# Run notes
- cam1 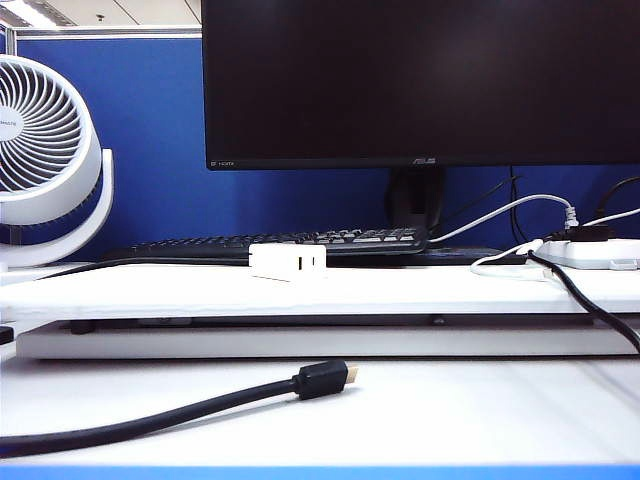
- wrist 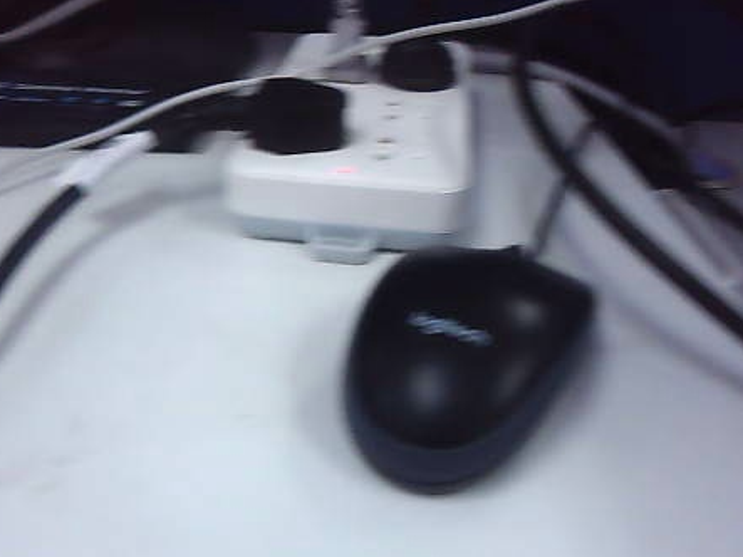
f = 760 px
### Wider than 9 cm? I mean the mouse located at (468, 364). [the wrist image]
no

